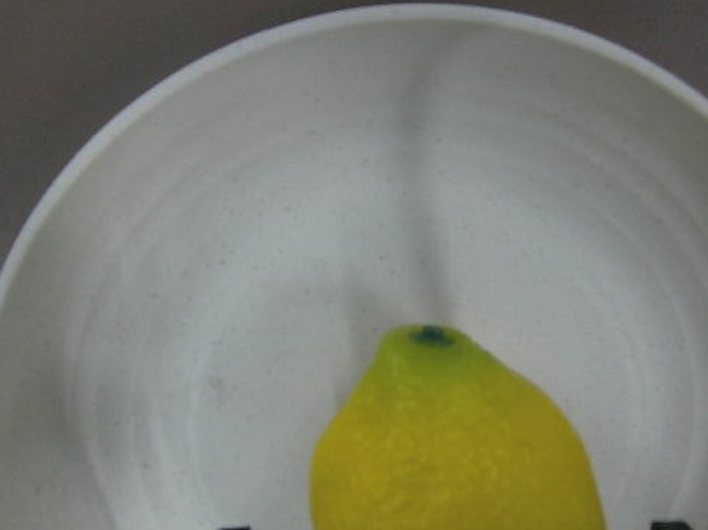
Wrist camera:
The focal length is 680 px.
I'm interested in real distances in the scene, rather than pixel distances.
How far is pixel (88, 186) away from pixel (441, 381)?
approximately 0.083 m

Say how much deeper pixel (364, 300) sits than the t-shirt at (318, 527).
I'd need a view that shows the t-shirt, and this one doesn't.

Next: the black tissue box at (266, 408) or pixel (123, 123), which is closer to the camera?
The camera can't see the black tissue box from here.

